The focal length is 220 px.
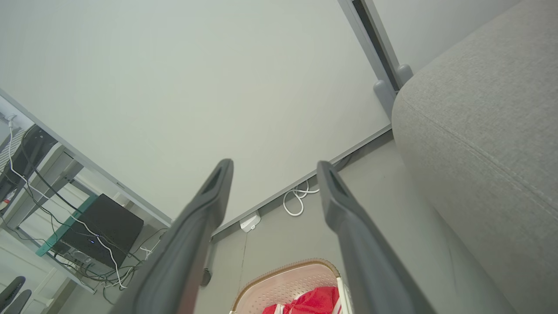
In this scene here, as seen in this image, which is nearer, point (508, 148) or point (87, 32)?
point (508, 148)

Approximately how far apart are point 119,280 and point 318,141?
167.3 centimetres

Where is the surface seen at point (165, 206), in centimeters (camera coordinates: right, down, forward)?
(-46.9, 21.4, 88.9)

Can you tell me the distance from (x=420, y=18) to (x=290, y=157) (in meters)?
0.56

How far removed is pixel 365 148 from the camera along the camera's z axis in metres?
0.85

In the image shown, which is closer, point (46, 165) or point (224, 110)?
point (224, 110)

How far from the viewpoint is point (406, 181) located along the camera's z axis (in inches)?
25.11

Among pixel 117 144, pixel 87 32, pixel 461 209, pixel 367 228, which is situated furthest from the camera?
pixel 117 144

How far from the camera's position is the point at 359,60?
629mm

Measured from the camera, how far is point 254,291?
0.53 meters

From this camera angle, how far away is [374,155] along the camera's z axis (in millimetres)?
795

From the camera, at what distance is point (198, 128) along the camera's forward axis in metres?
0.71

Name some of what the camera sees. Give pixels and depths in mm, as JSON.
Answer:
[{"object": "basket", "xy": [283, 279], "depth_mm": 515}]

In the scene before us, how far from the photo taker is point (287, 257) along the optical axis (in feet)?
2.34

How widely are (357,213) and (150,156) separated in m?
0.84

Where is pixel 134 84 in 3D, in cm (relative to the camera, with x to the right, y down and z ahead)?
(-43.3, -21.3, 63.6)

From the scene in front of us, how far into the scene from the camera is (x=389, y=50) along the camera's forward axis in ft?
2.02

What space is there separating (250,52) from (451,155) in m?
0.54
